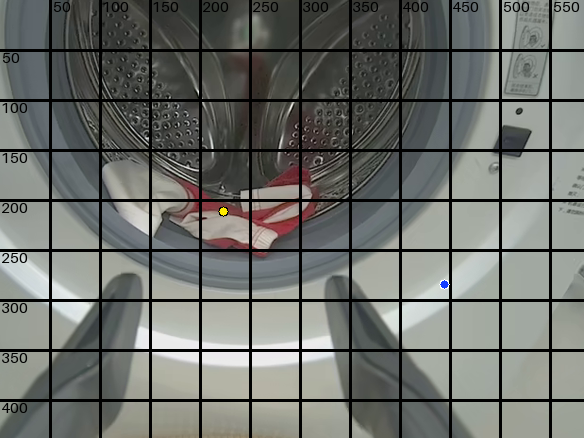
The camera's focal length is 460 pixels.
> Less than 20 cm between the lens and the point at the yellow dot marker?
No.
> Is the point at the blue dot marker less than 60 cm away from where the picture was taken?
Yes.
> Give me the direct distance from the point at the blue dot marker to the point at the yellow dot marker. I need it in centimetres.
19.7
